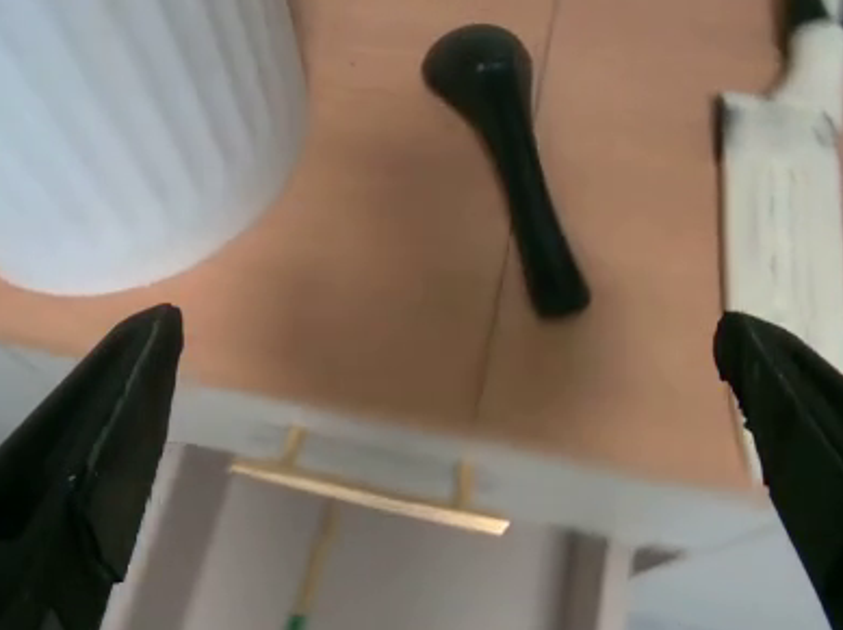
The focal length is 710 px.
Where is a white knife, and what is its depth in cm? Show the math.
Position in the image: (779, 128)
Edge pixels: (720, 161), (837, 166)
Apparent size = sqrt((837 - 720)**2 + (166 - 161)**2) = 117 px
True size ~ 4.5 cm
Depth = focal length * true size / apparent size = 710 * 4.5 / 117 = 27.3 cm
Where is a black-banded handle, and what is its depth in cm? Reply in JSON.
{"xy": [826, 48], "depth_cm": 29.9}
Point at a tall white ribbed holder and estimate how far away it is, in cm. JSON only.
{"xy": [70, 89], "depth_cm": 19.5}
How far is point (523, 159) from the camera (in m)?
0.28
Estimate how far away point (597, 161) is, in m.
0.33
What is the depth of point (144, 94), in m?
0.21
